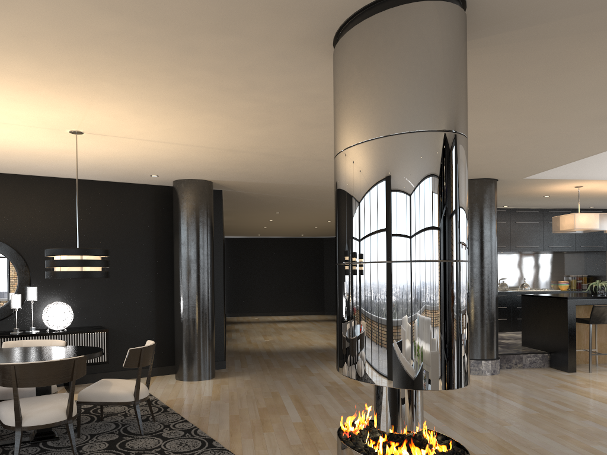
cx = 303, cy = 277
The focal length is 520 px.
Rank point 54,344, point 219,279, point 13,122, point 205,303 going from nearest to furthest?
1. point 13,122
2. point 54,344
3. point 205,303
4. point 219,279

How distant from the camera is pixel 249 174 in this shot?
679 cm

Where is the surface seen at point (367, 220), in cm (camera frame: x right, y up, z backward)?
(31, 28, -255)

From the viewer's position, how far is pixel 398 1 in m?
2.44

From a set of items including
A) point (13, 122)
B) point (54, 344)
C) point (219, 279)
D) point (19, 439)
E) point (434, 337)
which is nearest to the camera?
point (434, 337)

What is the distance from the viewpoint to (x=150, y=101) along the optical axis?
12.8ft

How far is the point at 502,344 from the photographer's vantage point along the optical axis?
345 inches

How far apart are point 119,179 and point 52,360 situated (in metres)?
3.73

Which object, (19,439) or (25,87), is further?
(19,439)

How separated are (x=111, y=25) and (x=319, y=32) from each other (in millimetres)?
1089

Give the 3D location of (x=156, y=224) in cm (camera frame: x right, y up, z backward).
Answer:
(-211, 76, -748)

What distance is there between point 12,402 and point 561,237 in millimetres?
10238

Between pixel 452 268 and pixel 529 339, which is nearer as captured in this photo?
pixel 452 268

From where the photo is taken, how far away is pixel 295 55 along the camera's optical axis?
312cm

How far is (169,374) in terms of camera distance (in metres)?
7.56

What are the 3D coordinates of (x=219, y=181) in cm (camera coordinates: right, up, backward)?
(-117, 134, -728)

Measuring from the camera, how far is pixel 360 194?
8.51ft

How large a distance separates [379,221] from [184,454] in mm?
2684

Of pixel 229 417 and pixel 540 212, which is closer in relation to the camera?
pixel 229 417

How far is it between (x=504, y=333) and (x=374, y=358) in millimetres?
8691

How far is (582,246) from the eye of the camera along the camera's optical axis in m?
10.8

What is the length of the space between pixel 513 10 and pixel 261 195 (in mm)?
6199

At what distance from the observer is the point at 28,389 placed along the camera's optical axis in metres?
4.69
